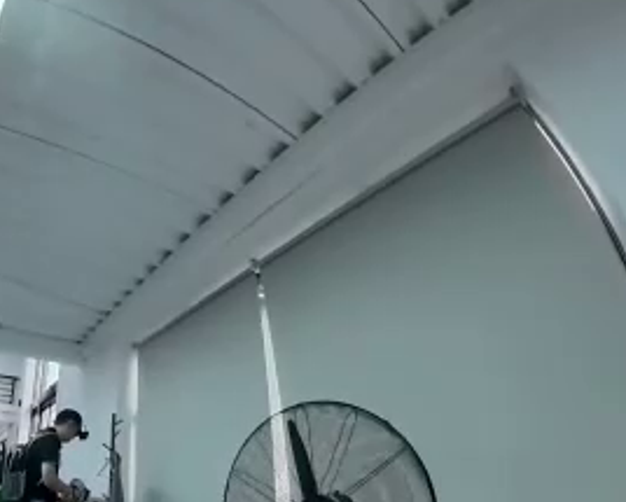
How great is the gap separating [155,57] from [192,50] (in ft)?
0.558

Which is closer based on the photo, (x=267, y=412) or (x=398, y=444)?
(x=398, y=444)

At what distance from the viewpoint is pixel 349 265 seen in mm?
2015

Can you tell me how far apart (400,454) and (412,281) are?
92.1cm

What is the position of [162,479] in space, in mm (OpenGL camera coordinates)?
(-1059, -1766, -2203)

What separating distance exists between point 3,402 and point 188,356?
3481 millimetres

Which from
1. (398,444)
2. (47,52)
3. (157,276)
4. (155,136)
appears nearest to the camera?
(398,444)

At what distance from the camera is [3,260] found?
2140 millimetres

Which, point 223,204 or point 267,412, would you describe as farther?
point 223,204

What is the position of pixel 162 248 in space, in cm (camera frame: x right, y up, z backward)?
(-112.4, 6.2, -263.6)

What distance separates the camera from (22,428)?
3.240 metres

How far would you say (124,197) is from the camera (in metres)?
2.131

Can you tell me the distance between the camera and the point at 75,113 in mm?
1588

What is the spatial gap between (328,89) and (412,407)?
5.104 ft

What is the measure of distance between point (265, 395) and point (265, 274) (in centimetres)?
79.9

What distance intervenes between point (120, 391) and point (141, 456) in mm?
706

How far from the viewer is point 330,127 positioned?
6.654 ft

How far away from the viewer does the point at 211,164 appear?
2.148 meters

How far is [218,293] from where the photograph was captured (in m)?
2.637

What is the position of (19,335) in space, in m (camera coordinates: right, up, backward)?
(-3.211, -0.767, -2.986)

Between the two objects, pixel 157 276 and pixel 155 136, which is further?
pixel 157 276

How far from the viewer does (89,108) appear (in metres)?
1.603

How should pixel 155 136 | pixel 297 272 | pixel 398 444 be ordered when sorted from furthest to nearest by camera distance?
1. pixel 297 272
2. pixel 155 136
3. pixel 398 444
